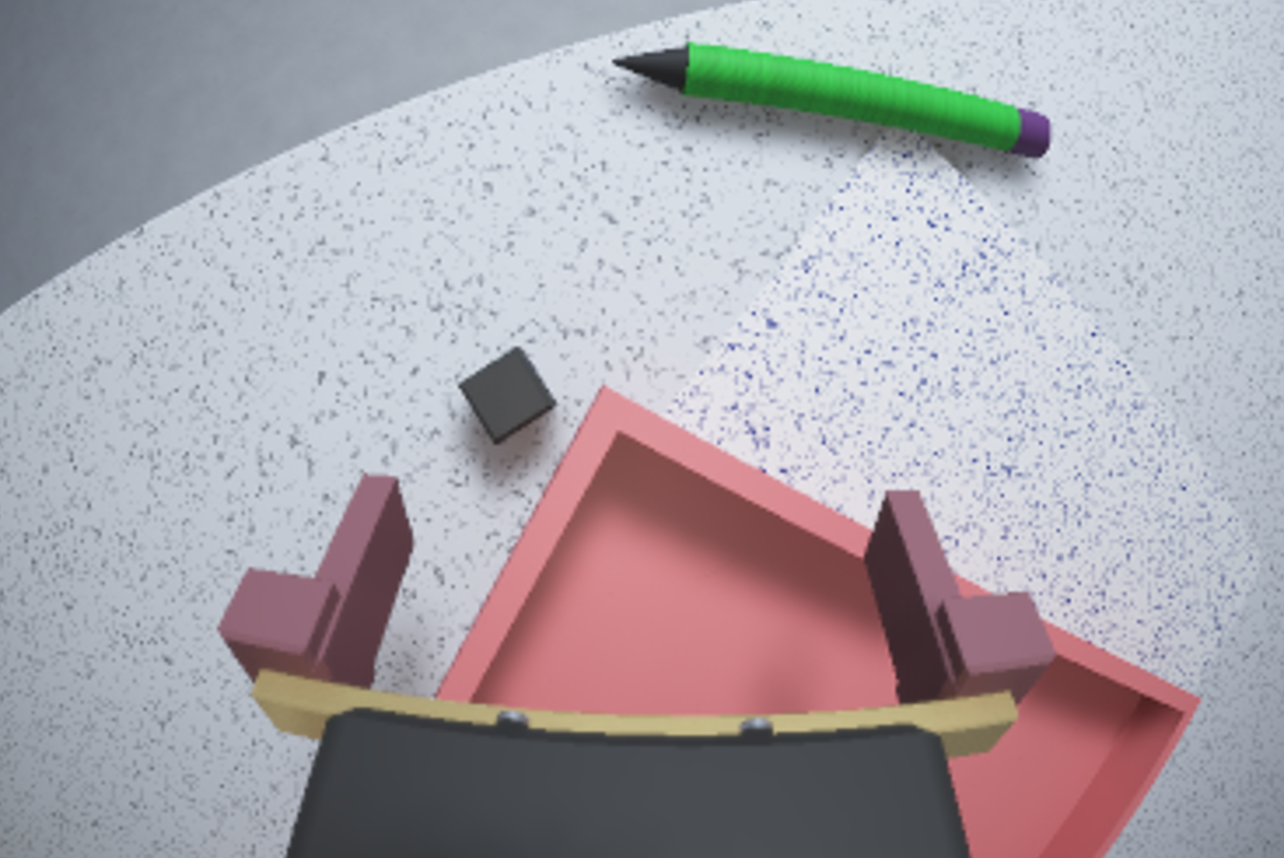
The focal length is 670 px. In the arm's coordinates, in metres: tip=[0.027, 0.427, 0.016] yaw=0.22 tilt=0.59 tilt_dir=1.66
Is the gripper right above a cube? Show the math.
Cube: pixel (509, 393)
Spot straight below the gripper: (625, 482)
Offset right in the picture ≈ -0.031 m
Offset up in the picture ≈ 0.023 m
Picture right, in the arm's axes = (cos(yaw), sin(yaw)) = (cos(0.22), sin(0.22)) = (0.976, 0.218)
Picture up, in the arm's axes = (-sin(yaw), cos(yaw)) = (-0.218, 0.976)
Move = offset right × picture right + offset up × picture up = -0.031 × (0.976, 0.218) + 0.023 × (-0.218, 0.976) = (-0.035, 0.016) m
Goal = tip + move = (0.027, 0.427) + (-0.035, 0.016) = (-0.008, 0.443) m
Distance to move = √((-0.035)² + 0.016²) = 0.038 m
Lined up (within 0.02 m)? 0.038 ≥ 0.02, so no
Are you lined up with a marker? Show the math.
Marker: pixel (844, 96)
Spot straight below the gripper: (625, 482)
Offset right in the picture ≈ 0.059 m
Offset up in the picture ≈ 0.112 m
Picture right, in the arm's axes = (cos(yaw), sin(yaw)) = (cos(0.22), sin(0.22)) = (0.976, 0.218)
Picture up, in the arm's axes = (-sin(yaw), cos(yaw)) = (-0.218, 0.976)
Move = offset right × picture right + offset up × picture up = 0.059 × (0.976, 0.218) + 0.112 × (-0.218, 0.976) = (0.033, 0.122) m
Goal = tip + move = (0.027, 0.427) + (0.033, 0.122) = (0.060, 0.549) m
Distance to move = √(0.033² + 0.122²) = 0.126 m
Lined up (within 0.02 m)? 0.126 ≥ 0.02, so no
